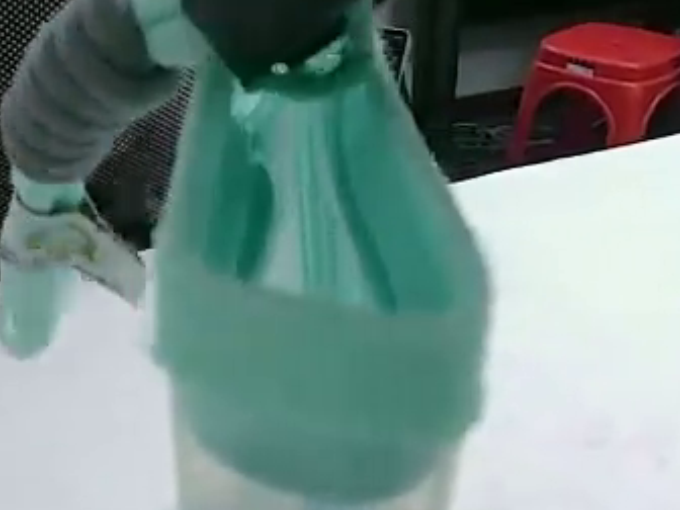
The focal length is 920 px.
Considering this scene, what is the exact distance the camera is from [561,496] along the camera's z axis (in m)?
0.312

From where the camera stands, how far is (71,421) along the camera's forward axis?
1.080 ft

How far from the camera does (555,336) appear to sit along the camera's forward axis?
37.6cm

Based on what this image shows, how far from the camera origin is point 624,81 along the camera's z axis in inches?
67.49

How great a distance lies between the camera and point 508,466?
1.057ft

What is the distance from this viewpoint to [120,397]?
0.342m

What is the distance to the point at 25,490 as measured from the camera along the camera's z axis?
11.84 inches
